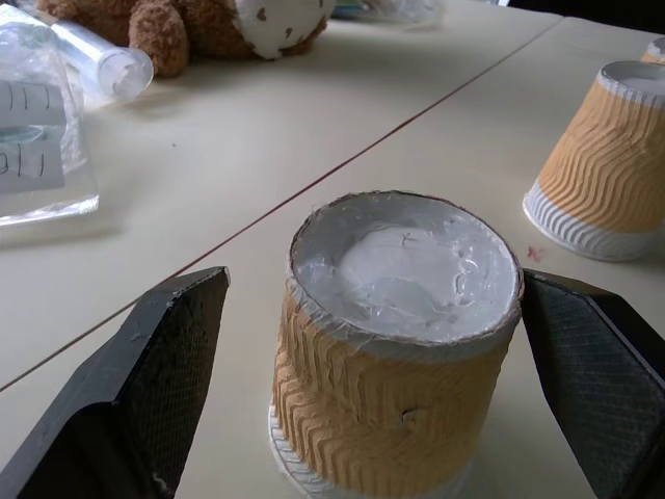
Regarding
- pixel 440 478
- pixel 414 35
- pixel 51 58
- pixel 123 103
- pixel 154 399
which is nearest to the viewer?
pixel 154 399

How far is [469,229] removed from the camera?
0.106 metres

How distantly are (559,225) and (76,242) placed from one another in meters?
0.267

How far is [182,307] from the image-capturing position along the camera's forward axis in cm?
7.4

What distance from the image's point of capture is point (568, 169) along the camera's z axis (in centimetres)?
20.9

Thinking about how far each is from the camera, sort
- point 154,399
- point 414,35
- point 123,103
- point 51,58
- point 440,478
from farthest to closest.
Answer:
point 414,35 > point 123,103 > point 51,58 > point 440,478 > point 154,399

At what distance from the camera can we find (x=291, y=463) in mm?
123

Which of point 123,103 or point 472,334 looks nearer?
point 472,334

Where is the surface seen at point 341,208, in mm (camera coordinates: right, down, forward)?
(2, -12, 111)

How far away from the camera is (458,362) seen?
0.083 m

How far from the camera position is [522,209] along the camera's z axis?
0.254m

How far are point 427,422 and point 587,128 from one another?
0.582 feet

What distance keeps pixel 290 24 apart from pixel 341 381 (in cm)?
38.2

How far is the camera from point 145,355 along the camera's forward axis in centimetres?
6.1

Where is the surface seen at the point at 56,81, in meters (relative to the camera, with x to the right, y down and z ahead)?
(-0.184, -0.114, 0.269)

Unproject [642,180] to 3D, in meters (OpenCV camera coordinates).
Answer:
(0.150, -0.035, 0.195)

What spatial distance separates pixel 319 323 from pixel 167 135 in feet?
0.905

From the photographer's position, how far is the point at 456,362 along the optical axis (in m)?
0.083

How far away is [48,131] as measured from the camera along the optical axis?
0.842ft

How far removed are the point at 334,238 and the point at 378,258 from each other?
0.013 m

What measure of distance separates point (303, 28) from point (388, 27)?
0.180 m

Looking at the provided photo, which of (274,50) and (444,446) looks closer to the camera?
(444,446)

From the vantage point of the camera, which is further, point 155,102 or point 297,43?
point 297,43
